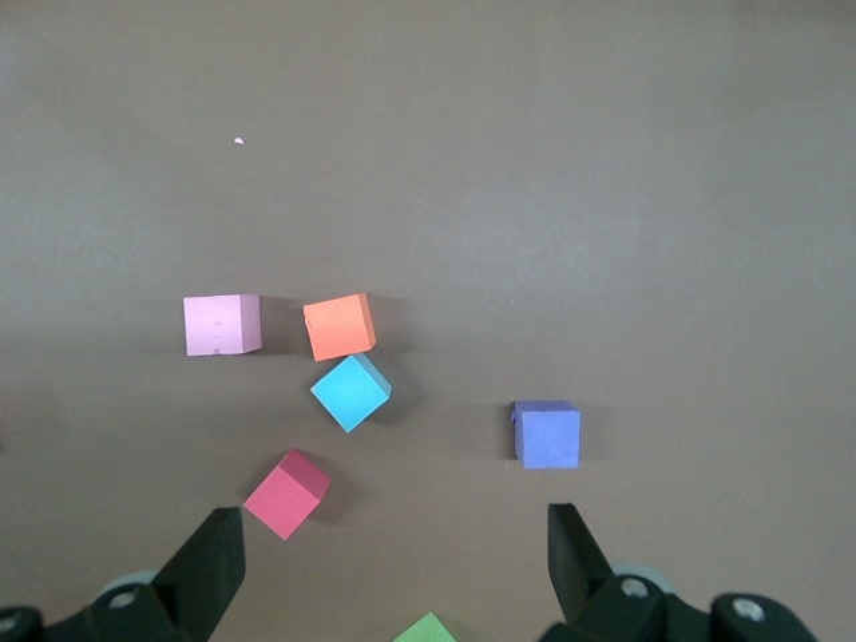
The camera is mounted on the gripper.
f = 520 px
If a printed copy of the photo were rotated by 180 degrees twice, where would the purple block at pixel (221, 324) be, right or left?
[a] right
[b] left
[b]
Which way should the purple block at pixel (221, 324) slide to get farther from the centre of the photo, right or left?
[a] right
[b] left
[b]
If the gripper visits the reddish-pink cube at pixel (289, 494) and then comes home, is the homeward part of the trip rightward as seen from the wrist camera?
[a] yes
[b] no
[a]
